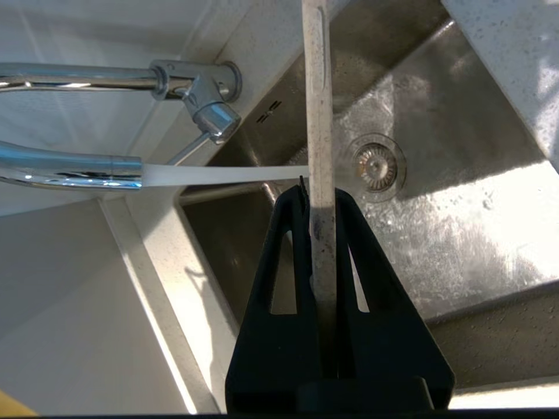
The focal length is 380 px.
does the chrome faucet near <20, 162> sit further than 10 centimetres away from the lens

Yes

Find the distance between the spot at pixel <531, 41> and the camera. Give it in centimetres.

Around 26.7 centimetres

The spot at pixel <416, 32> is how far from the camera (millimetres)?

Around 478 millimetres

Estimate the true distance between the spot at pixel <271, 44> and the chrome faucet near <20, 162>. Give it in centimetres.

Around 29.6 centimetres

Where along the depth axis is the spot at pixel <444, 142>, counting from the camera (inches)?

Around 21.2 inches

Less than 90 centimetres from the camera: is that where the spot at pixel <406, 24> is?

Yes

